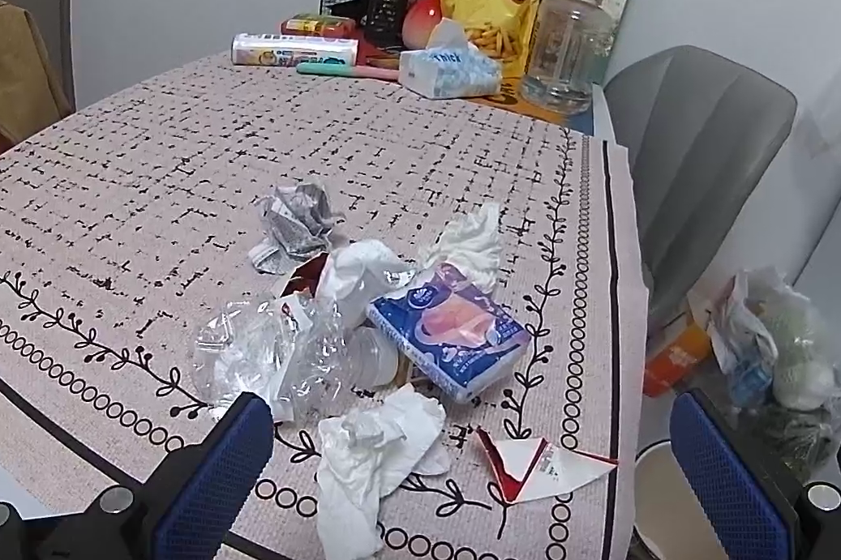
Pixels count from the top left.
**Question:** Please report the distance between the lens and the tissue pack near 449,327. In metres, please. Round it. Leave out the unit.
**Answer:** 0.25

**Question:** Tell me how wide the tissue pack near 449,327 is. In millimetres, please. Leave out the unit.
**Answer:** 66

